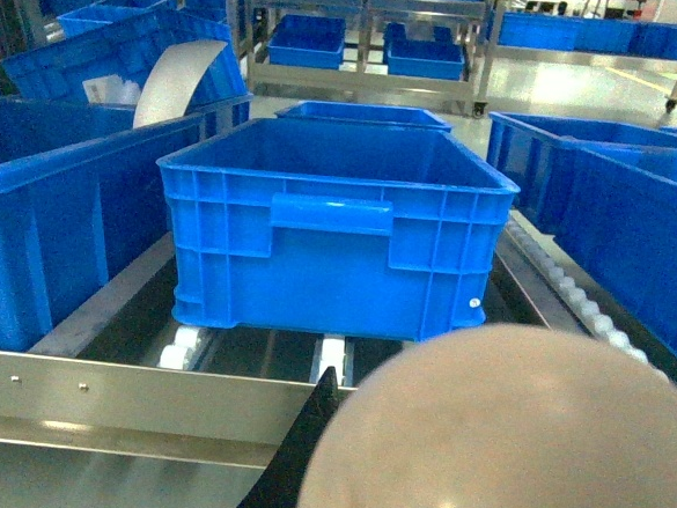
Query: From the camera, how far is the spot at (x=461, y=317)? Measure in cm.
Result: 43.8
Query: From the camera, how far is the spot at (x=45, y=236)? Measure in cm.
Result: 39.0
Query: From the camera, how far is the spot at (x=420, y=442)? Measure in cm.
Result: 7.5
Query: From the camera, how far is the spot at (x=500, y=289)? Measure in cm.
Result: 60.9
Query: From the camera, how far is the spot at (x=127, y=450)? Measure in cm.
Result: 39.7
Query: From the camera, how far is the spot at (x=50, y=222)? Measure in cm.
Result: 39.2
